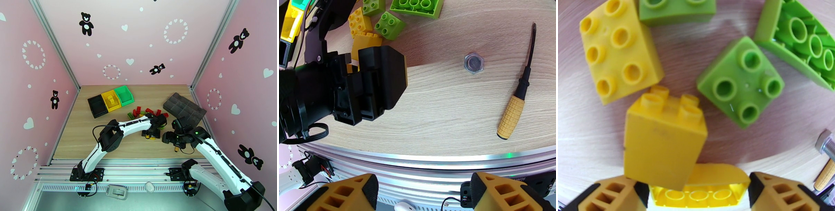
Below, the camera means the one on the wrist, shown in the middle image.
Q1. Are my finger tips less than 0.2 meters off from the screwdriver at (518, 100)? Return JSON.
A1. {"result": true}

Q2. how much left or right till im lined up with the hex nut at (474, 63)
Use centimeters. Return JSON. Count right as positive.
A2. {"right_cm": 5.7}

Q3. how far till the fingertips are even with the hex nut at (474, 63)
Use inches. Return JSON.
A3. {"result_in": 4.0}

